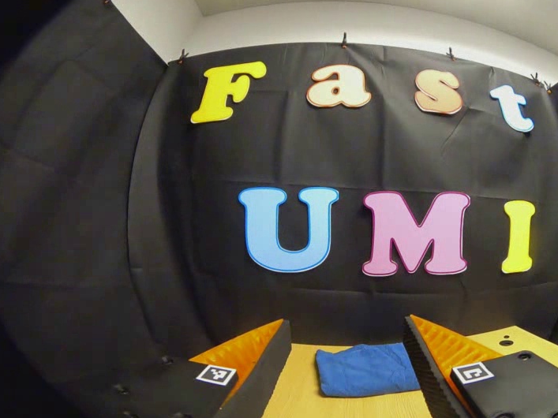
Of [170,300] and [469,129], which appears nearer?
[469,129]

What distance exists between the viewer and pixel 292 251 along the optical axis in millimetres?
820

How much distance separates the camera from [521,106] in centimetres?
60.2

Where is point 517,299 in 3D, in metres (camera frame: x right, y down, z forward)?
(0.877, 0.408, 0.575)

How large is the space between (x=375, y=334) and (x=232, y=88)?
1200 mm

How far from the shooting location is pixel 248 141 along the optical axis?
88.5cm

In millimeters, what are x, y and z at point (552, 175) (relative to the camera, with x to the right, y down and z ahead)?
(1062, -172, 545)

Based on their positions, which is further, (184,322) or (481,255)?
(184,322)

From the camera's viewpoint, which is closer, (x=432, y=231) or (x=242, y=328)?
(x=432, y=231)

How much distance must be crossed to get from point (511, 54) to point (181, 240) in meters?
1.878

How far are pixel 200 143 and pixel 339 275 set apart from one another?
763 mm

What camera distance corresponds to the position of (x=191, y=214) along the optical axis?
92.9 cm

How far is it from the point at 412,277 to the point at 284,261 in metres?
0.431

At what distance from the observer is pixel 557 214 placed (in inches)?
21.02

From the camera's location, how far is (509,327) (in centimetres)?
57.4

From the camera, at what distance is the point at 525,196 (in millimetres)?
596

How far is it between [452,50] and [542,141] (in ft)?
2.056

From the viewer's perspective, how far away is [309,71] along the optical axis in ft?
2.791

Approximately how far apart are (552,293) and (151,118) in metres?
1.939

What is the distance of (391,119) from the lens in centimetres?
75.8

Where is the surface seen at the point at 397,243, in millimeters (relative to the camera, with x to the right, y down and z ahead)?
(371, 125, 726)
